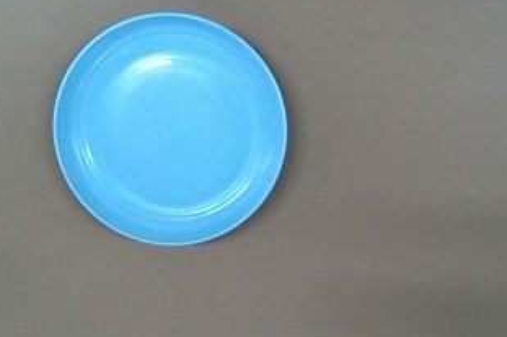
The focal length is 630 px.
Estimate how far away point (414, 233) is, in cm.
56.6
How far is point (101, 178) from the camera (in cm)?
55.8
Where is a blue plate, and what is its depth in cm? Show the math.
Location: (168, 108)
Opposite edges: (54, 129), (286, 129)
Span in the image = 286 - 54 = 232 px
Real span ≈ 19.9 cm
Depth = focal length × real span / span in the image = 630 × 19.9 / 232 = 54.0 cm
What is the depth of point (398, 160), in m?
0.557
